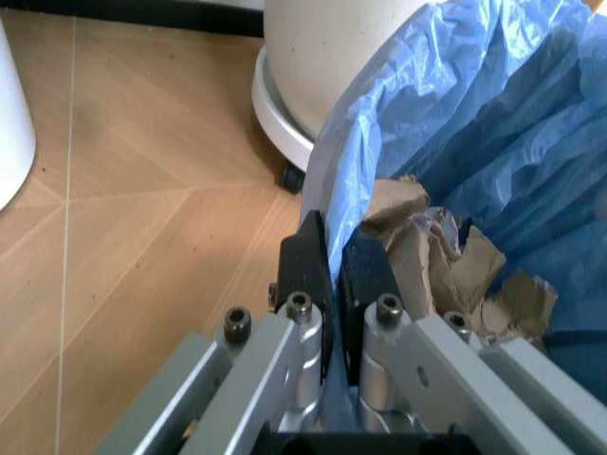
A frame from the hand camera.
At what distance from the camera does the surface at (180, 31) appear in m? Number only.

0.810

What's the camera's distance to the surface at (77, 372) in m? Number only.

0.394

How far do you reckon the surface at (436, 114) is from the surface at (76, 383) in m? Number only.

0.468

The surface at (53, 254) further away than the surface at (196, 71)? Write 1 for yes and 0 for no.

0

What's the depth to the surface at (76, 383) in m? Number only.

0.388

